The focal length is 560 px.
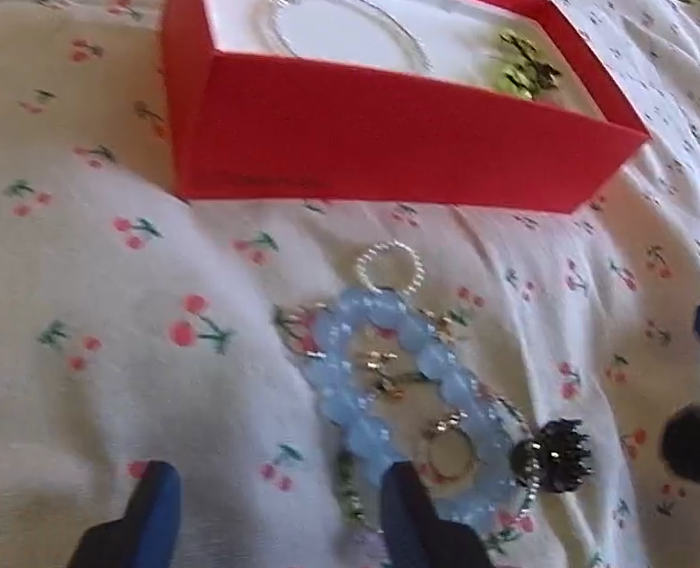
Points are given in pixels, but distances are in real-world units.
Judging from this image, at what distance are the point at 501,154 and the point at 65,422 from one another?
0.163 m

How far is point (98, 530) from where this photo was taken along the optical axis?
0.082 metres

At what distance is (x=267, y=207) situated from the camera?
0.178 m

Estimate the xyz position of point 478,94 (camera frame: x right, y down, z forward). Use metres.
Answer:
(0.040, -0.058, 0.162)

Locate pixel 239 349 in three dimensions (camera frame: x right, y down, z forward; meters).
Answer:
(-0.030, 0.017, 0.147)

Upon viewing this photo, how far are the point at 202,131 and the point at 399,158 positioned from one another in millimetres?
66

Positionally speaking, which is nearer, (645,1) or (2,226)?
(2,226)

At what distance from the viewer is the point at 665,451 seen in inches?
4.60

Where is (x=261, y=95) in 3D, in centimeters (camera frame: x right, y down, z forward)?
(-2.2, -5.0, 14.0)

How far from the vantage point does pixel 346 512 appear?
14.0 cm

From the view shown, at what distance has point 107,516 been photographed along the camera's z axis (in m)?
0.112

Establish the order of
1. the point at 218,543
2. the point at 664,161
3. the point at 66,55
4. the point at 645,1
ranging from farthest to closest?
1. the point at 645,1
2. the point at 664,161
3. the point at 66,55
4. the point at 218,543

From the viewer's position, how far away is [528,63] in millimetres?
221

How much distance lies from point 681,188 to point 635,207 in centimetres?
5.4

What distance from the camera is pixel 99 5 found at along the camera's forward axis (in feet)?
0.641

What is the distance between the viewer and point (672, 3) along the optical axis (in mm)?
459

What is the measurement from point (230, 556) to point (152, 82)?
6.18 inches

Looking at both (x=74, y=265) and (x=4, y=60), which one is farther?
(x=4, y=60)

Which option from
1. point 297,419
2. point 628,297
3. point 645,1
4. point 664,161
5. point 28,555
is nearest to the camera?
point 28,555

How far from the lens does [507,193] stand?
0.216 metres

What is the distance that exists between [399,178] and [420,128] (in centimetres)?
2.5

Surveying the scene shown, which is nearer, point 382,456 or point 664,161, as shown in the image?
point 382,456
